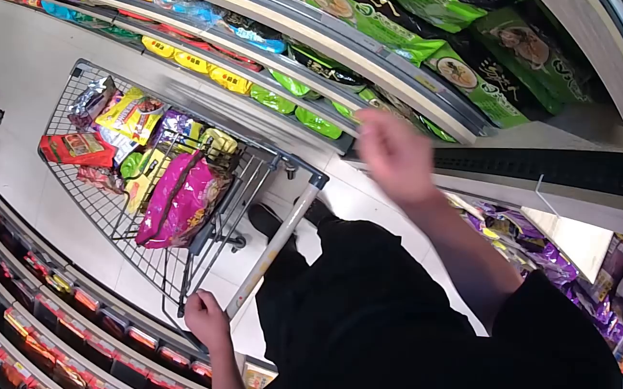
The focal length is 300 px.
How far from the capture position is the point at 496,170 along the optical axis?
394 millimetres

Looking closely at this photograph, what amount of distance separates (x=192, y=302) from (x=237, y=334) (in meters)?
1.108

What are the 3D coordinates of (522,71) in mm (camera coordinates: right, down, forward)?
(271, -151, 280)

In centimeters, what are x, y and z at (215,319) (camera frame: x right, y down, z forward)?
(-19.3, 26.2, 55.1)

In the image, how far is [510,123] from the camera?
0.375 metres

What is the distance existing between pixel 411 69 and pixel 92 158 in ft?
2.957

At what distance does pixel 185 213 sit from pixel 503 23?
690 mm

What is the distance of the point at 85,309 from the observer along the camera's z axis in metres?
1.176

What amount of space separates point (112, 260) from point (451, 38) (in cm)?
178.0

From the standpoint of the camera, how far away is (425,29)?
281 millimetres

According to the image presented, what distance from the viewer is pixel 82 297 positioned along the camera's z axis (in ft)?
3.978

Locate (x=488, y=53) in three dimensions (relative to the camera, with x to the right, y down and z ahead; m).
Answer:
(0.221, -0.168, 0.284)

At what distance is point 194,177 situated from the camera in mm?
628

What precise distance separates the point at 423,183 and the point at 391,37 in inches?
7.58

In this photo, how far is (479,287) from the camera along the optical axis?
38.0 centimetres

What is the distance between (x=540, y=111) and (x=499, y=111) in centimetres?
7.0

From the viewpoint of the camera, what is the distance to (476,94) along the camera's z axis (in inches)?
14.61

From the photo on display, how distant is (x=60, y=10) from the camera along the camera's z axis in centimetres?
82.5
